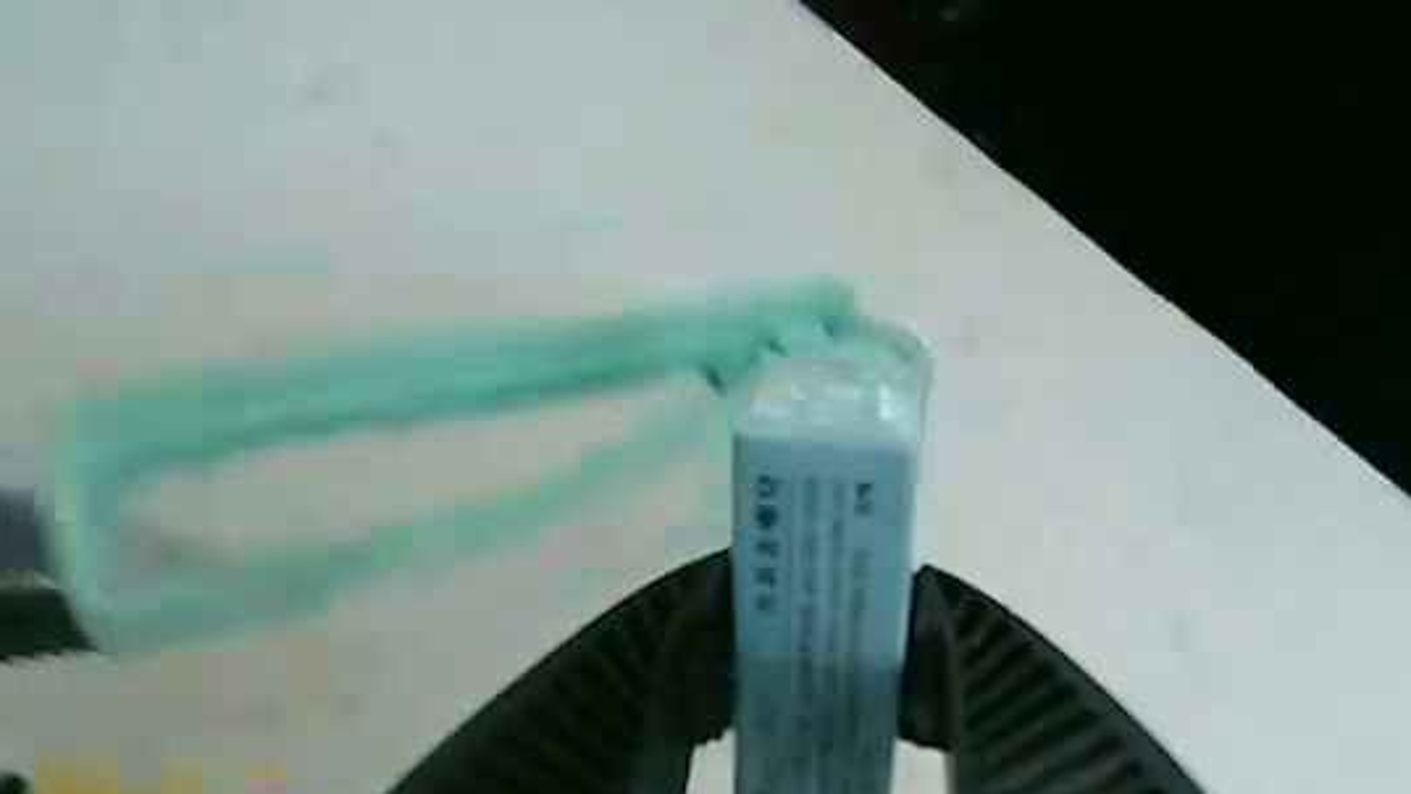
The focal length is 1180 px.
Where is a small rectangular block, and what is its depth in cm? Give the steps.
Position in the image: (826, 558)
Edges: (733, 642), (901, 652)
Size in the image = √((901 - 733)² + (652 - 642)²) = 168 px
Physical size ≈ 1.8 cm
Distance from the camera = focal length · physical size / size in the image = 1180 · 1.8 / 168 = 12.6 cm
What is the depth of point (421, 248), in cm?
42.4
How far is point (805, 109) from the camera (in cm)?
52.6
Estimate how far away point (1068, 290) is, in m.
0.516
